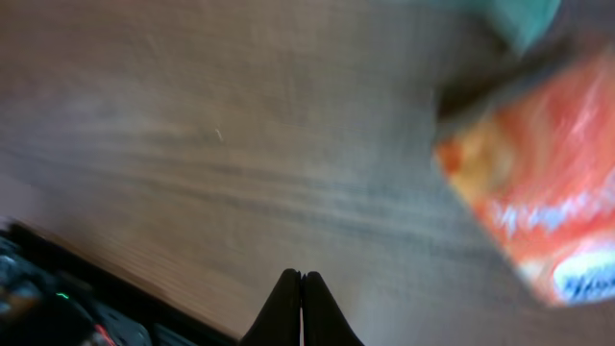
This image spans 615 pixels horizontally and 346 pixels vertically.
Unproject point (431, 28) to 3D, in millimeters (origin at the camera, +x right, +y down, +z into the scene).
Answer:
(46, -52, 112)

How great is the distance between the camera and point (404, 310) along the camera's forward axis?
0.596 ft

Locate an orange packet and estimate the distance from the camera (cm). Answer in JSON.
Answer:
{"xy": [538, 183], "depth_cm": 9.3}

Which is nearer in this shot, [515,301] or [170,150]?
[515,301]

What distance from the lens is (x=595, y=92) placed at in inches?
3.13

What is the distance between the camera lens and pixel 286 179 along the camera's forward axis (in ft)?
0.56

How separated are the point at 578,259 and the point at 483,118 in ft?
0.18

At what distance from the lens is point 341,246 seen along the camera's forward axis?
0.18 meters

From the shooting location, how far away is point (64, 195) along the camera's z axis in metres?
0.29

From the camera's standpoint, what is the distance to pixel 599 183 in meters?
0.09

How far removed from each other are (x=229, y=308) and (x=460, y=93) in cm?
24.0

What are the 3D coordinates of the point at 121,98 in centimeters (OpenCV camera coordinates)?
(-11.6, -4.6, 19.7)

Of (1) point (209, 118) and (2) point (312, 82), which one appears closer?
(2) point (312, 82)

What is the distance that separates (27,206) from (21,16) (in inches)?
9.26

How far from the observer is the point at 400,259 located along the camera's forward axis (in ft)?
0.54

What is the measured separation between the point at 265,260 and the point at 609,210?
176mm

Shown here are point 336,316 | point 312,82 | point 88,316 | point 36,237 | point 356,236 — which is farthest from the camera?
point 36,237

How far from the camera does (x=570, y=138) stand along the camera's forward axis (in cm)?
8.5
